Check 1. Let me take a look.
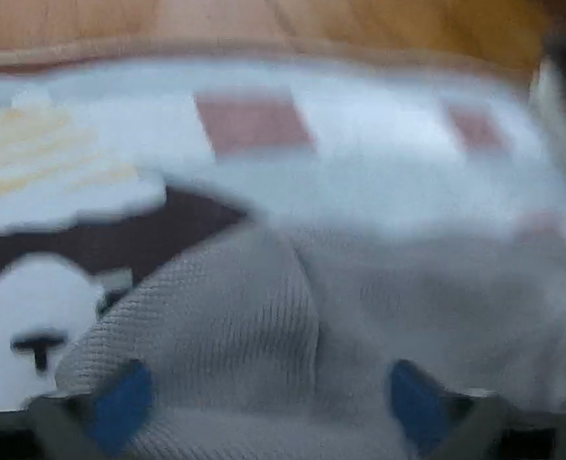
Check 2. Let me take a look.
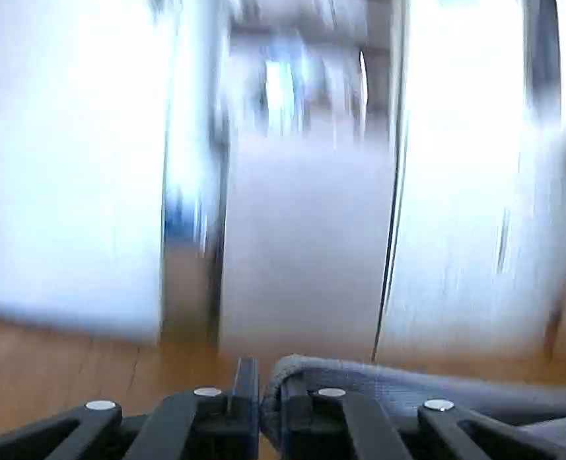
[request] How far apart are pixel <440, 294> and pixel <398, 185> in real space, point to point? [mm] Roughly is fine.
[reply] They're about 343 mm apart.
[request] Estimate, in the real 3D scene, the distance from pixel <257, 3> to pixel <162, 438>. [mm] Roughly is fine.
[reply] Straight line: 1340 mm.
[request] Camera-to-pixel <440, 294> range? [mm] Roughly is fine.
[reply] That's 1355 mm.
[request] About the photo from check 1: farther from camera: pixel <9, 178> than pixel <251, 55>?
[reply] No.
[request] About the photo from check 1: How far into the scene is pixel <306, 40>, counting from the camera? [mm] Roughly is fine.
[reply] About 397 mm from the camera.
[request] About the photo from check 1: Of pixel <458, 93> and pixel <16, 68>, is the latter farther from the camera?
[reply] No.
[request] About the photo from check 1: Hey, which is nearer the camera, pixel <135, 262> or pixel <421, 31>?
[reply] That's pixel <135, 262>.
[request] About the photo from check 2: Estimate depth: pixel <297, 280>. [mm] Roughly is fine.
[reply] Roughly 1260 mm.
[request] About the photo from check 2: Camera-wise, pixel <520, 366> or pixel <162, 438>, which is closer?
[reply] pixel <162, 438>
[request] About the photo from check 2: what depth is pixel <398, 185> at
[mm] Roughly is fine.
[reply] Close to 1292 mm.
